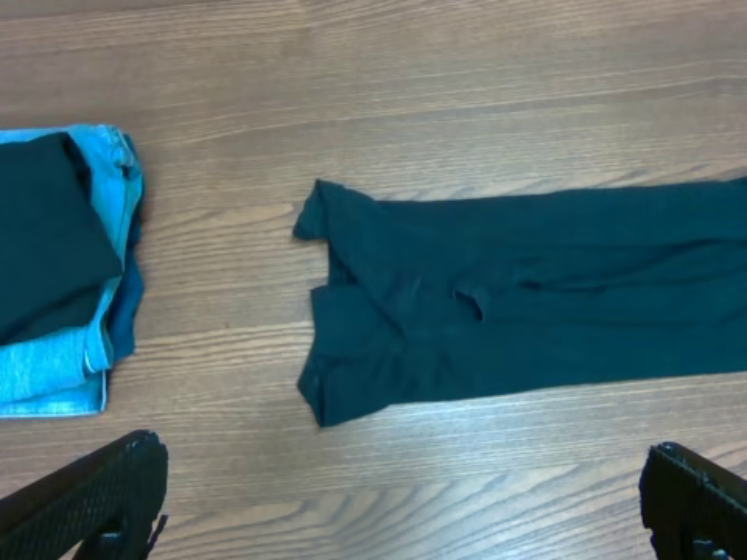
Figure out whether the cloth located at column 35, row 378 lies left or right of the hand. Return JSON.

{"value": "left"}

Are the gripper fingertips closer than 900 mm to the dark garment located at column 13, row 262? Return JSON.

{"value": true}

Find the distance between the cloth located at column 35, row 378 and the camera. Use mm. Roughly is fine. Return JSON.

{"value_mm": 406}

